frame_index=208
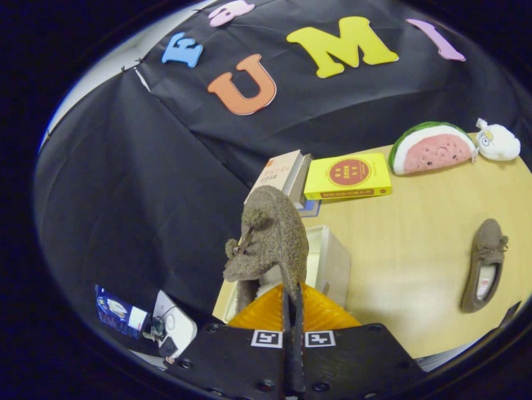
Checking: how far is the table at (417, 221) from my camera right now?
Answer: Around 325mm.
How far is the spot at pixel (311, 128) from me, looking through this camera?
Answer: Around 751mm.
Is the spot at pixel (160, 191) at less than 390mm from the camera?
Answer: Nope.
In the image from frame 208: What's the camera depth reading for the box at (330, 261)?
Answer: Around 284mm.
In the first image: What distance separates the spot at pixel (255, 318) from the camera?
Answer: Around 83mm.
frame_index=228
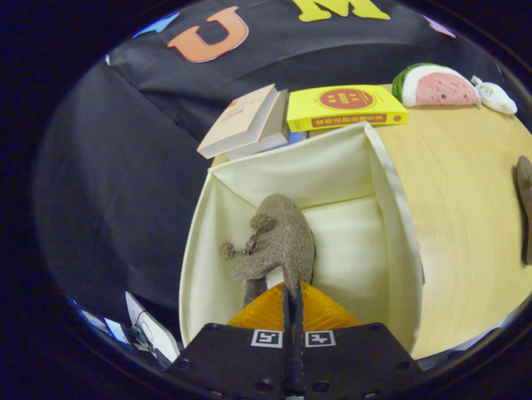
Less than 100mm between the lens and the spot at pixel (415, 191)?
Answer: Nope.
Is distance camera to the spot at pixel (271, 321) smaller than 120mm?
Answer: Yep.
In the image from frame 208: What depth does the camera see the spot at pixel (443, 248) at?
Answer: Around 235mm.
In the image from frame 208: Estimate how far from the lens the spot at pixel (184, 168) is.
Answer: Around 959mm.
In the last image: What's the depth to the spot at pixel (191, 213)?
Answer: Around 853mm.
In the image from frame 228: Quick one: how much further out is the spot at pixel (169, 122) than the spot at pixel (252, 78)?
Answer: Around 169mm.
